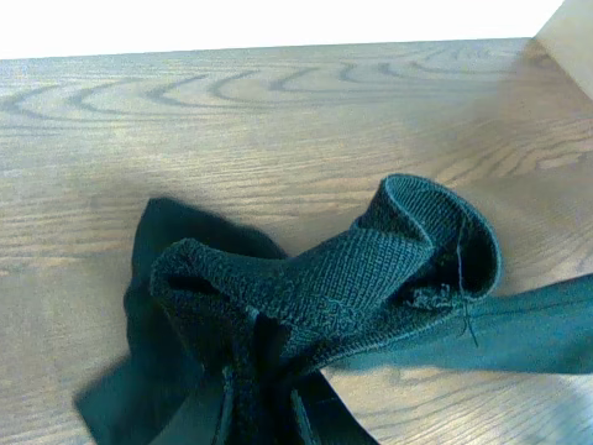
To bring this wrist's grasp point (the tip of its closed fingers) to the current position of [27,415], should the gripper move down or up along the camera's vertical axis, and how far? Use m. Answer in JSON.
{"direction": "down", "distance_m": 0.145}

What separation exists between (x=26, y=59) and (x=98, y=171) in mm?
231

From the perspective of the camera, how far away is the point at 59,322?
394mm

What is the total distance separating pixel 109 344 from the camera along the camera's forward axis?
39.8cm

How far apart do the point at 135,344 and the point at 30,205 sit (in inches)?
8.33

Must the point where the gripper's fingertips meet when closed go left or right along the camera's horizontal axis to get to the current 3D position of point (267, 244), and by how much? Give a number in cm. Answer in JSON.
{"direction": "left", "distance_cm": 2.9}

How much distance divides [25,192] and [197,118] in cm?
24.8

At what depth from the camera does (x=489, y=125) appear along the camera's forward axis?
2.461ft

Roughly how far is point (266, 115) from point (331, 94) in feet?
0.434

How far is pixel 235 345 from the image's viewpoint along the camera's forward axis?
0.086 meters

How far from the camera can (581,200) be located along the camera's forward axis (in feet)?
2.322

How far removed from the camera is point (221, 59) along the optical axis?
65.7 centimetres

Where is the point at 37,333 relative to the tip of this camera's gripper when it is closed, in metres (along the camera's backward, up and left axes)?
(-0.288, -0.078, 0.253)

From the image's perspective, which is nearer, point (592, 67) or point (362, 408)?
point (362, 408)

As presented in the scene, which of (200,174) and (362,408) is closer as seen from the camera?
(362,408)

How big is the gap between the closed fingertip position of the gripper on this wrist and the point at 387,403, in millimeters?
403

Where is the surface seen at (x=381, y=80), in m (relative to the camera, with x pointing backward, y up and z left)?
(-0.735, 0.255, -0.150)

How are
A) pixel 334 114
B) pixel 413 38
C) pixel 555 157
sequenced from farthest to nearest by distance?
pixel 413 38
pixel 555 157
pixel 334 114

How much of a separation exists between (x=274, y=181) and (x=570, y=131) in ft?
2.010

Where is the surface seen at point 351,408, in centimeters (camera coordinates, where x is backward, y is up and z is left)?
(-43.3, -19.9, -5.8)

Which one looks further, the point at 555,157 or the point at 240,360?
the point at 555,157

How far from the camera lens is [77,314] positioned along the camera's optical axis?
403 millimetres

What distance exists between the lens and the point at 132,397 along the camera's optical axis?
1.239 ft

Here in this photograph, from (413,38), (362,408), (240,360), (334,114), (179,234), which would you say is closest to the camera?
(240,360)

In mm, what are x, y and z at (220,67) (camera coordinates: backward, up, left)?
(-648, 254, 125)

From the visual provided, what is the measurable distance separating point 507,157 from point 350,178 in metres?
0.310

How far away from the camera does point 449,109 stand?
2.439 feet
